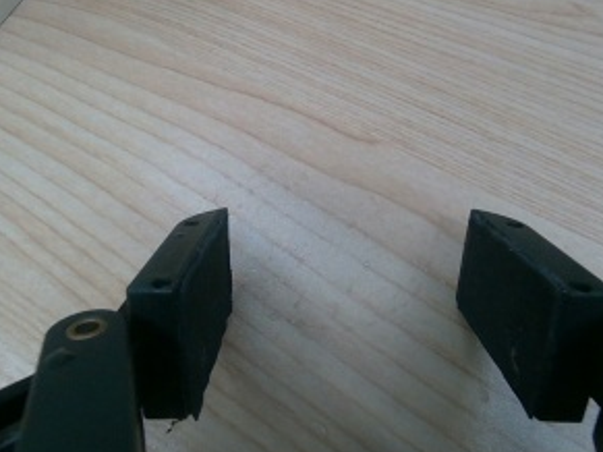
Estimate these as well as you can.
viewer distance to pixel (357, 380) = 4.0 inches.
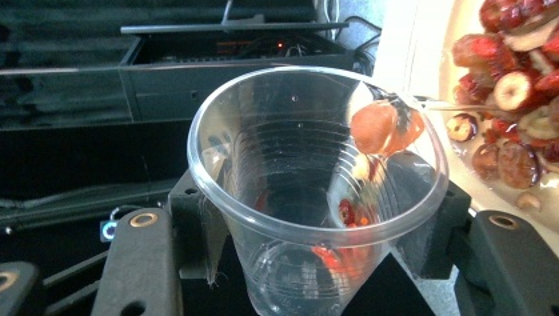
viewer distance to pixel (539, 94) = 3.5 inches.
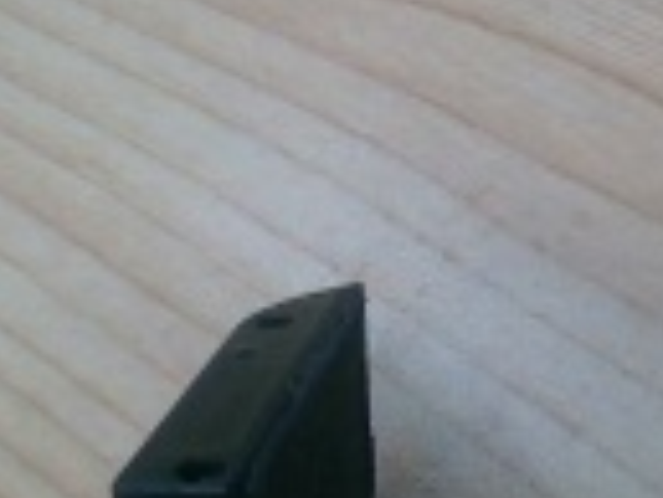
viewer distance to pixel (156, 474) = 2.7 inches.
